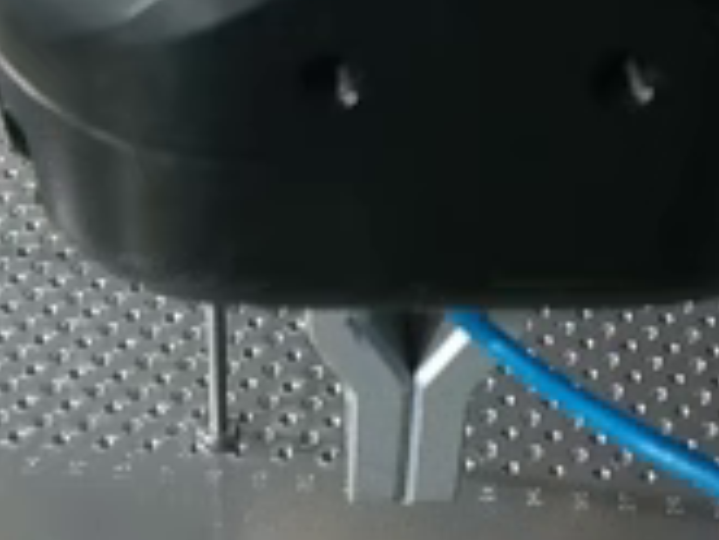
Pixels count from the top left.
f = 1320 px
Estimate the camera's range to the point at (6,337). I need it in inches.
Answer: 24.7
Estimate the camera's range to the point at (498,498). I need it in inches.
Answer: 22.5
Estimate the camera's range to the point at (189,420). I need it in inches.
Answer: 23.4
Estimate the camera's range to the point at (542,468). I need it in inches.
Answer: 23.0
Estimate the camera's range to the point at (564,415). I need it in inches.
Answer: 23.9
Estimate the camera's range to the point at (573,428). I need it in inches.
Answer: 23.7
